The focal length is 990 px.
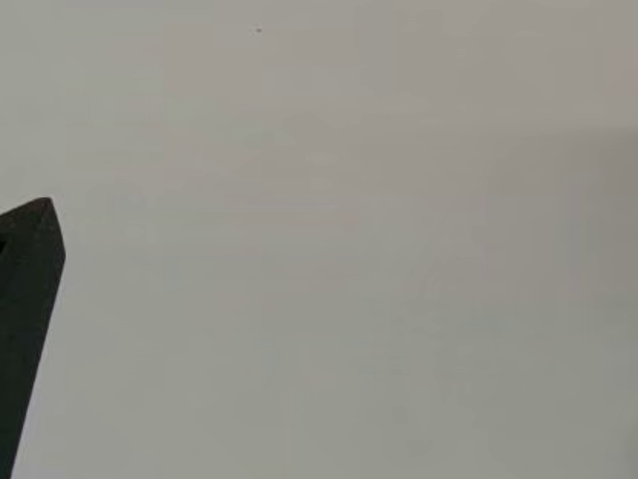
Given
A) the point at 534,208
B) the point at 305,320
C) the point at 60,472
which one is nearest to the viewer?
the point at 60,472

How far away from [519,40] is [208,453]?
290 millimetres

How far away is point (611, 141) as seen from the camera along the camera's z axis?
452 millimetres

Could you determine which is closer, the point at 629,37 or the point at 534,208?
the point at 534,208

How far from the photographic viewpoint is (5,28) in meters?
0.520

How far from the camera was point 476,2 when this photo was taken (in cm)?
54.1

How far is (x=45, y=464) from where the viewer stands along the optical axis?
0.328m

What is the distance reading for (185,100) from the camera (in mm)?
476

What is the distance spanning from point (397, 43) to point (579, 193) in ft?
0.455

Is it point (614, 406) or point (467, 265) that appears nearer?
point (614, 406)

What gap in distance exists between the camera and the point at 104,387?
1.151ft

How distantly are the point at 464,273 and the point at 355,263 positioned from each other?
4.3cm

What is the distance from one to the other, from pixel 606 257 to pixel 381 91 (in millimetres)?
144

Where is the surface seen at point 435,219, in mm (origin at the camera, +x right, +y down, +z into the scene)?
(49, -8, 414)

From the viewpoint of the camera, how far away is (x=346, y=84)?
0.485m

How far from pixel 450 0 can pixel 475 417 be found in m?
0.281

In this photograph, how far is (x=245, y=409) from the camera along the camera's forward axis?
1.126 feet

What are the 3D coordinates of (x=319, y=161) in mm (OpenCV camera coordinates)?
(1, -35, 443)

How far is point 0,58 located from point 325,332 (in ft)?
0.788

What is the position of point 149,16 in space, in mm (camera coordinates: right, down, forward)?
(-88, -117, 528)

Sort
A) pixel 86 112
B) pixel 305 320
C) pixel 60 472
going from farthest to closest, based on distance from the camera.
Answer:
pixel 86 112 → pixel 305 320 → pixel 60 472

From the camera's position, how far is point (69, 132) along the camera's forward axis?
18.03 inches
